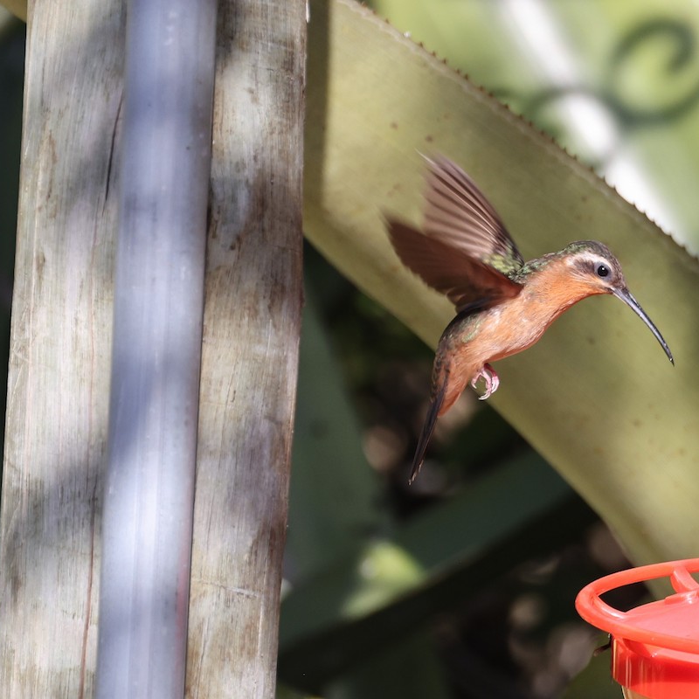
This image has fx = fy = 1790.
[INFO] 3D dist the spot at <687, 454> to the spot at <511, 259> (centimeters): 9
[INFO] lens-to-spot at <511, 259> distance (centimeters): 62
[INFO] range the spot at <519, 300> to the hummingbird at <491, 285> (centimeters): 1
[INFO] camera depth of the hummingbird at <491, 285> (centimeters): 57
